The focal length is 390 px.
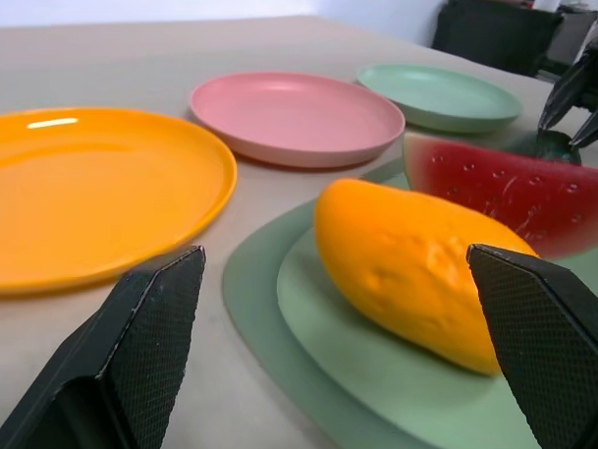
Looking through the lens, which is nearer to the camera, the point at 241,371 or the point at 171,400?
the point at 171,400

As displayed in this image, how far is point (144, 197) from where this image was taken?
237 mm

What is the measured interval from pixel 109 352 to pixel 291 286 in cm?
12.7

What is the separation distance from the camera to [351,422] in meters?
0.135

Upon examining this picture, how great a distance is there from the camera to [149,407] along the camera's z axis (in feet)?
0.225

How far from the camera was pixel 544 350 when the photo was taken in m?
0.070

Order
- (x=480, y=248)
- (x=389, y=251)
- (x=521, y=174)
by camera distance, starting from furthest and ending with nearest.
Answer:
1. (x=521, y=174)
2. (x=389, y=251)
3. (x=480, y=248)

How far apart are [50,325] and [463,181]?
20.0 cm

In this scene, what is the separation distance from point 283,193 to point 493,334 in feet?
0.612

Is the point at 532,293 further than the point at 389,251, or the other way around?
the point at 389,251

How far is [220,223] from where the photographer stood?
226mm

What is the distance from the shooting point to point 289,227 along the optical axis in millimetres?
226

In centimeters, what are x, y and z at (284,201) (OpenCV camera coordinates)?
(-0.9, -1.5, 25.3)

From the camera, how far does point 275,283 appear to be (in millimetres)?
186

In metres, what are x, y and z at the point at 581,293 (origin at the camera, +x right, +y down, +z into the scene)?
(0.052, 0.013, 0.069)

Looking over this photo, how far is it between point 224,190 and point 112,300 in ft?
0.555

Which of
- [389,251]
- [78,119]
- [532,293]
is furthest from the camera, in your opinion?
[78,119]

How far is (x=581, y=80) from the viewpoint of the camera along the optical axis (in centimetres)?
27.2

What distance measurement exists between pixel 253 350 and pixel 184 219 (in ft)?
0.308

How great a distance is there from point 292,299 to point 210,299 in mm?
37

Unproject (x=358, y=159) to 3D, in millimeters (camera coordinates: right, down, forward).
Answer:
(46, -49, 296)

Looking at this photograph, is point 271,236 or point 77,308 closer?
point 77,308

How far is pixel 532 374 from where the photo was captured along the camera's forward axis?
74mm
